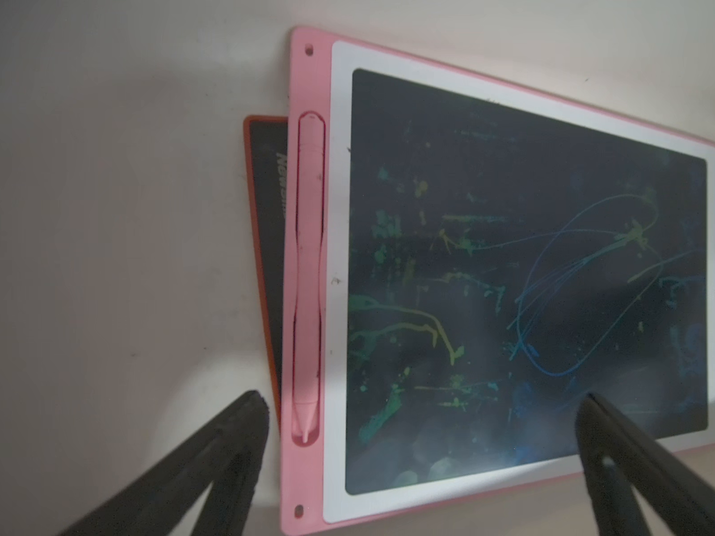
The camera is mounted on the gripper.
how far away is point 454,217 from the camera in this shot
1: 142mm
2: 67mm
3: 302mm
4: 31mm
1: 142mm

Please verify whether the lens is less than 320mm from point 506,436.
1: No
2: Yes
2: Yes

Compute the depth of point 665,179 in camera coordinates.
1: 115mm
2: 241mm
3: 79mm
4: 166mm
4: 166mm

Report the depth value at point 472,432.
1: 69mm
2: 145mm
2: 145mm

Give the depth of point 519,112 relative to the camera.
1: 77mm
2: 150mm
2: 150mm

